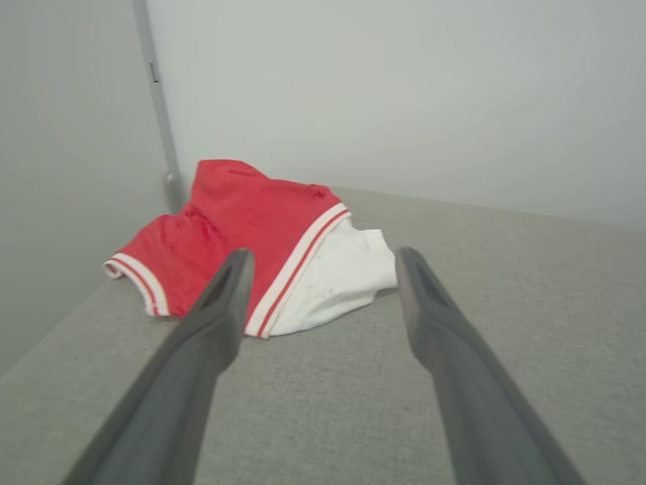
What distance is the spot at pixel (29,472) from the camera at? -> That's 0.207 metres.
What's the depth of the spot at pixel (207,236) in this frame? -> Depth: 0.352 metres.
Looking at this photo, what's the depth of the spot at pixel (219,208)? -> Approximately 0.352 metres.
